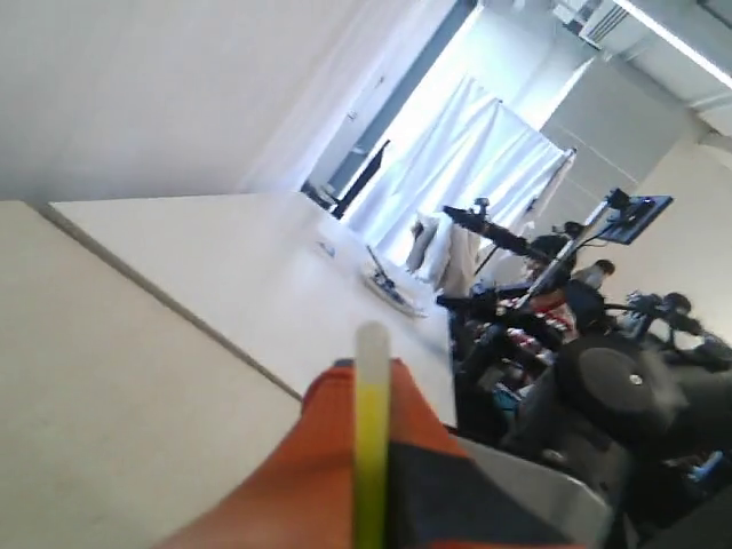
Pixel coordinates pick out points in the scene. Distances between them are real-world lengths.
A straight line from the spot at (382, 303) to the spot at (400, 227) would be 6.6 feet long.
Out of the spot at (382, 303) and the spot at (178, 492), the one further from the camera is the spot at (382, 303).
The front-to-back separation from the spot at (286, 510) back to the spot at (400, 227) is 11.3 feet.
